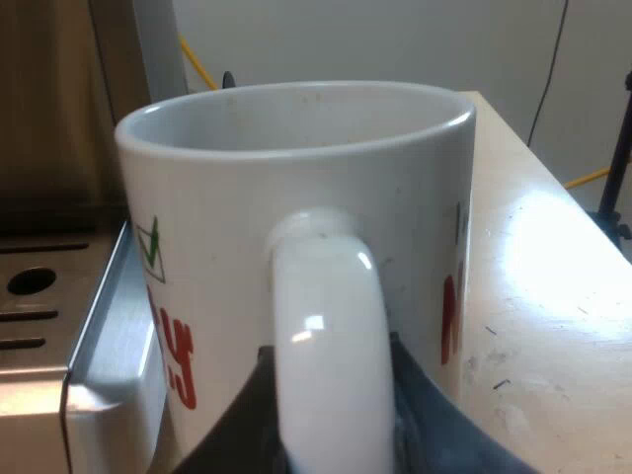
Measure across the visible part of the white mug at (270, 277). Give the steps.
Actual span ≈ 7.8 cm
Opposite edges: (146, 277), (463, 277)
Span in pixels = 463 - 146 = 317 px
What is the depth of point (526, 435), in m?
0.258
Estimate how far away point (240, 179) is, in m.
0.114
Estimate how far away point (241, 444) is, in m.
0.074
